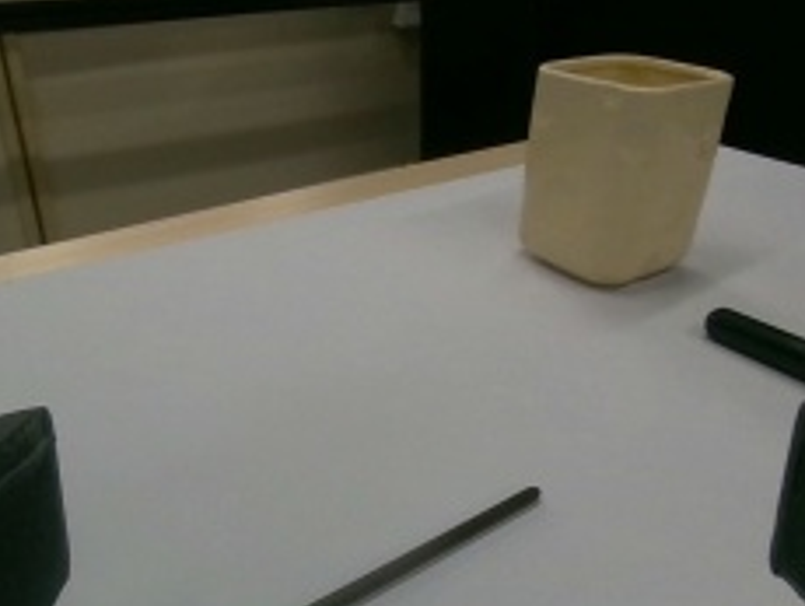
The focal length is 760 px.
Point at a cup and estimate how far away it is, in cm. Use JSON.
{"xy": [628, 110], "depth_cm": 36.8}
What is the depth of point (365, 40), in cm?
169.6
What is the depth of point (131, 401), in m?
0.329
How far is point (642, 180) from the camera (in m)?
0.385
